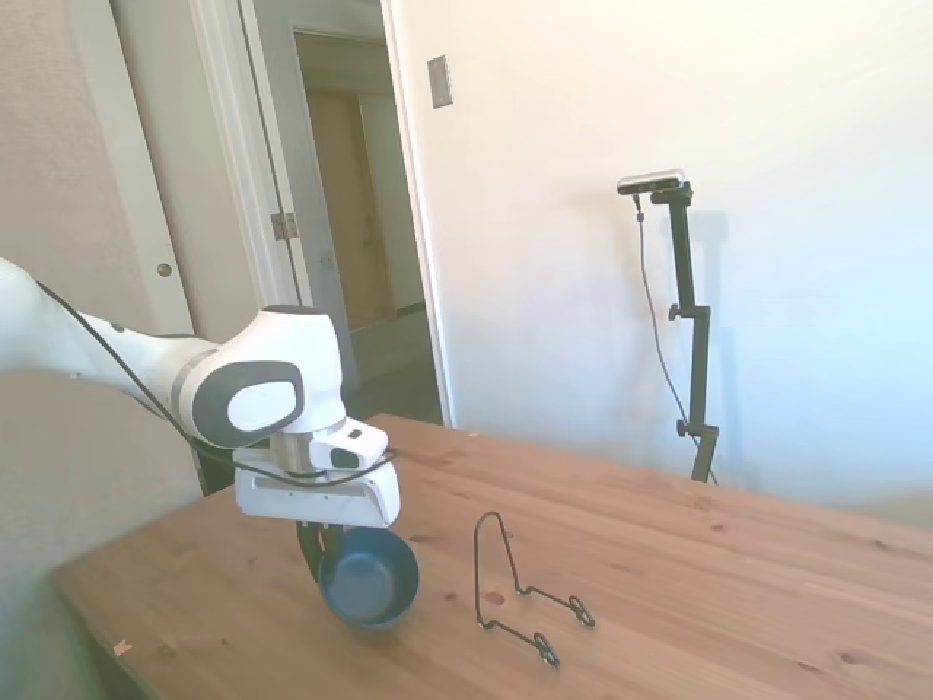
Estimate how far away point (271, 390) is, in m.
0.557
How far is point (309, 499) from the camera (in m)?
0.666
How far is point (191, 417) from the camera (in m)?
0.534
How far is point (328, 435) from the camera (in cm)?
63.1
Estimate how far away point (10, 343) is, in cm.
40.8
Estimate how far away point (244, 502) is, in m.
0.690
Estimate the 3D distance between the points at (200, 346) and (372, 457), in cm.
21.6
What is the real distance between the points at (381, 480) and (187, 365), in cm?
23.4
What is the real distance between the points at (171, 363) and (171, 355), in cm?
1.8
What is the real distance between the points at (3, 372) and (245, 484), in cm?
30.6
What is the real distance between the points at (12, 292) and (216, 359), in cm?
17.5
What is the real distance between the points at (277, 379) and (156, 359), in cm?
14.3
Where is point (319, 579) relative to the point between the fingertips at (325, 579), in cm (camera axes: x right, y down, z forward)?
-0.4, -0.5, -1.2
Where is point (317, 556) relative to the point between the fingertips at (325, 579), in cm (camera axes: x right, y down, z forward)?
-0.6, -3.6, -2.0
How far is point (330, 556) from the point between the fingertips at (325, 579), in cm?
4.7
